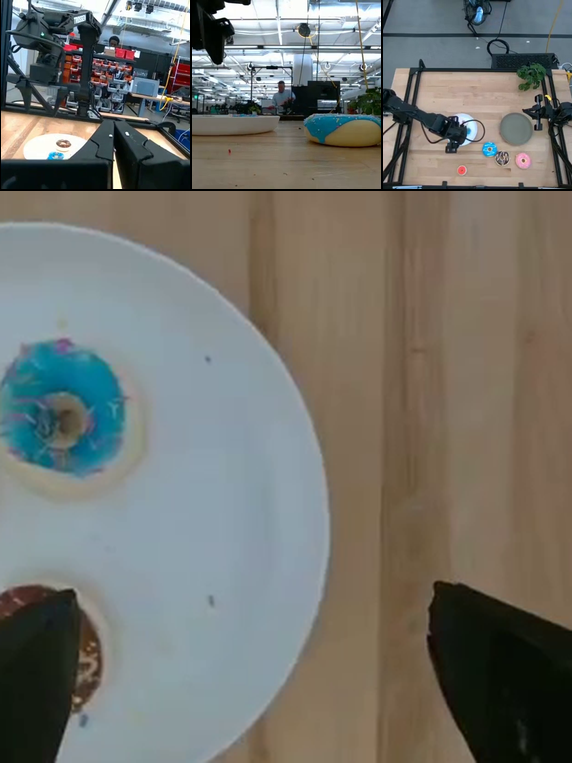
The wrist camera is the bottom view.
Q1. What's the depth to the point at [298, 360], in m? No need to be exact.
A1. roughly 0.22 meters

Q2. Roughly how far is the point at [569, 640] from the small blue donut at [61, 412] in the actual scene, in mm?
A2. roughly 160 millimeters

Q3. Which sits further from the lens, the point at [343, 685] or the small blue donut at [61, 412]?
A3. the point at [343, 685]

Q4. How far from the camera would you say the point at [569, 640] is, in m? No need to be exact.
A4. roughly 0.08 meters

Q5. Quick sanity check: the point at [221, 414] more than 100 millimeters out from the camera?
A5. yes

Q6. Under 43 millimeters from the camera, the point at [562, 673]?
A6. no

